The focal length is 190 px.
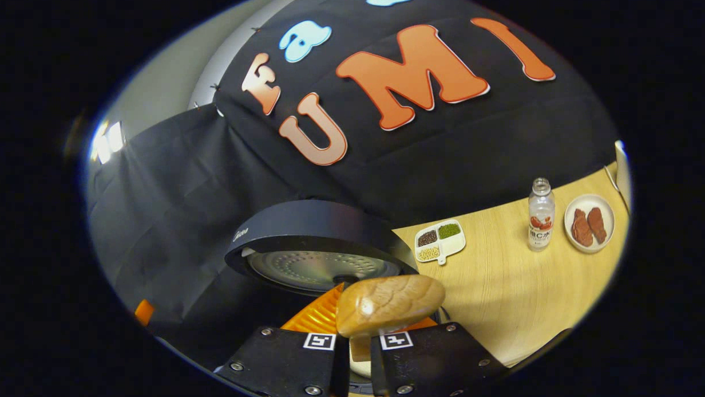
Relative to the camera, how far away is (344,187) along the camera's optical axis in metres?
0.751

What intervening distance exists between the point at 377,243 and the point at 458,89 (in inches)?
19.79

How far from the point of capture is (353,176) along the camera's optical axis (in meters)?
0.698

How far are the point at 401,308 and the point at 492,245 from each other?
474 mm

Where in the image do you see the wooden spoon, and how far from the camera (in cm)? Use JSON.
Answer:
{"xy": [391, 305], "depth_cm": 6.3}

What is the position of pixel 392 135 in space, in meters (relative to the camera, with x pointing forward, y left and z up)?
(0.528, -0.122, 0.220)

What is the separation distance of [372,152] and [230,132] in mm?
917

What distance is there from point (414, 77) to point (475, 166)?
13.61 inches

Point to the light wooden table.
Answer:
(520, 289)

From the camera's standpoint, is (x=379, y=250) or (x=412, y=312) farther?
(x=379, y=250)

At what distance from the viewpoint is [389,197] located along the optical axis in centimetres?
68.0

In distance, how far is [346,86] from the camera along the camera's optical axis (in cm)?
47.8

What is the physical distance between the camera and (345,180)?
72.7 centimetres

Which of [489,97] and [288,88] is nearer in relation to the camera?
[489,97]

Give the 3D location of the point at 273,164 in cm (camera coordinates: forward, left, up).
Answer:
(87.1, 40.3, 20.1)

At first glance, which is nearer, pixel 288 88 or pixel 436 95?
pixel 436 95

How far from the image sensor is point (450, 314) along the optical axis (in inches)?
11.01

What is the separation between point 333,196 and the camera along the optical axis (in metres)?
0.817

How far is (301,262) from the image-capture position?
0.634 ft

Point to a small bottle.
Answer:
(541, 215)

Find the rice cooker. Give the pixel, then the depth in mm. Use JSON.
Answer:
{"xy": [317, 246], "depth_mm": 115}
